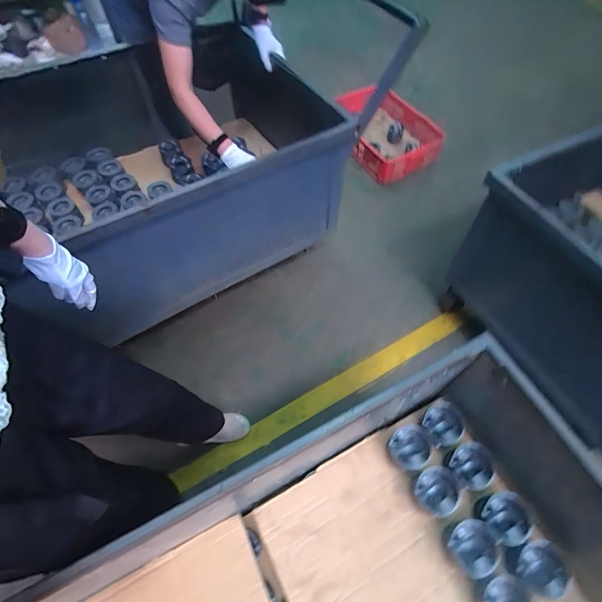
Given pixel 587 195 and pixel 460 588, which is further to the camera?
pixel 587 195

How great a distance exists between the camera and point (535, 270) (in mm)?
1026

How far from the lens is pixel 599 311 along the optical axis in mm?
912

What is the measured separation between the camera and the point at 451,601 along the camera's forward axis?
2.253ft

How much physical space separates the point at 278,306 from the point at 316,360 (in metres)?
0.315

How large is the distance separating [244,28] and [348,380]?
1.253 m

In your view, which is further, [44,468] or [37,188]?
[37,188]

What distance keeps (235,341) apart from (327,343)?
37.2cm

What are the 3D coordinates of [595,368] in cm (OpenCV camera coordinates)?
(83.1, 19.2, 96.2)

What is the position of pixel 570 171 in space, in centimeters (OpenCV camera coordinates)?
(100.8, -48.1, 127.8)

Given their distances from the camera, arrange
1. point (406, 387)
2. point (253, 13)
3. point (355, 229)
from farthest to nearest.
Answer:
point (355, 229), point (253, 13), point (406, 387)

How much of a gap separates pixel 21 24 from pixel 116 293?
146.6cm

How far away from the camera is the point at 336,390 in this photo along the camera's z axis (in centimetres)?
129.7

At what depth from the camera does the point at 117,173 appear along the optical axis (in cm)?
135.0

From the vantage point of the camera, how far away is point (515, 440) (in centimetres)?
71.2

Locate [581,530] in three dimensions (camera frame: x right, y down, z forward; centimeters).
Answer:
(52.6, 42.9, 64.2)

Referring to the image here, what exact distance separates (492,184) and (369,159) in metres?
1.031

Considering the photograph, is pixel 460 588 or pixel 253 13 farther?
pixel 253 13

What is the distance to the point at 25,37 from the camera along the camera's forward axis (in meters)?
1.643

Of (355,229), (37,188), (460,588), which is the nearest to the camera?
(460,588)

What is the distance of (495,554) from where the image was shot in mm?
681

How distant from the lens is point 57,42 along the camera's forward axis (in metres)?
1.641

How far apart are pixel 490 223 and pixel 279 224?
678mm
